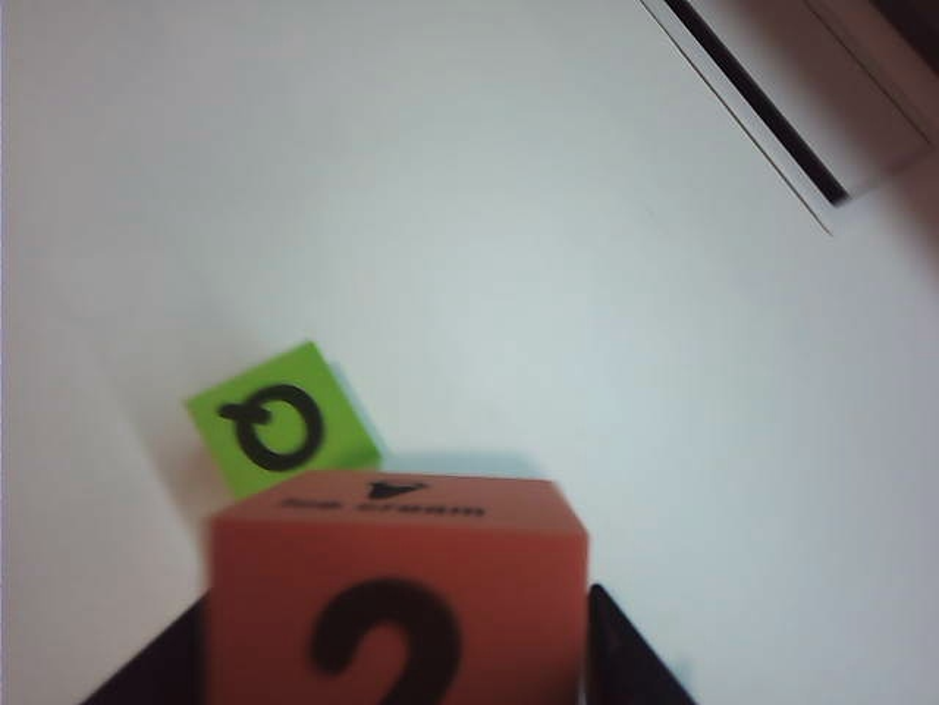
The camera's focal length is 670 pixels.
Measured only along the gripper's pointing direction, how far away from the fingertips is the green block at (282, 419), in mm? 124 millimetres.
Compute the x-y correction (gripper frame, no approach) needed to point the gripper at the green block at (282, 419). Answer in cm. Left: 6.2 centimetres, then down: 6.2 centimetres.
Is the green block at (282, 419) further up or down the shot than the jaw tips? Up.
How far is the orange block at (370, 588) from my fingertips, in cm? 1.2 centimetres.
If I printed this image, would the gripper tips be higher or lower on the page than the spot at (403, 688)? Higher.
